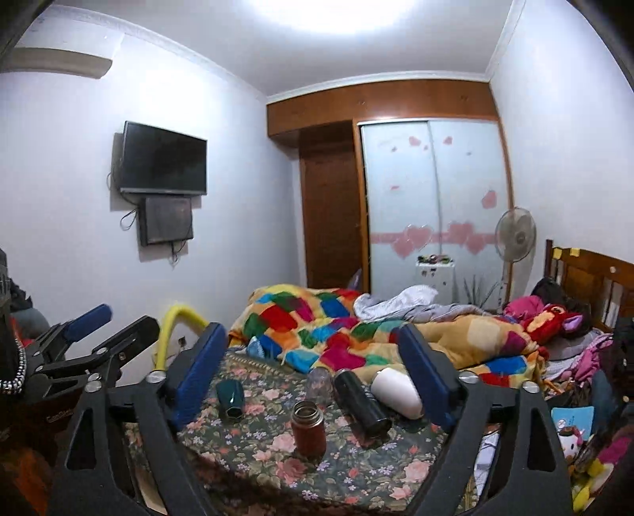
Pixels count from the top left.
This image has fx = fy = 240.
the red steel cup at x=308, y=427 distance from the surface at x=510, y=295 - 2.381 m.
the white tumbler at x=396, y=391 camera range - 0.441 m.
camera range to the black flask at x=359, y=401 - 0.445 m.
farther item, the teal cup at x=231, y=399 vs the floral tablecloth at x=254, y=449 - The teal cup.
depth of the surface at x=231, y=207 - 2.027 m.
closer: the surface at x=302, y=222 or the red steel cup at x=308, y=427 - The red steel cup at x=308, y=427.
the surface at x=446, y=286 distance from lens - 1.787 m.
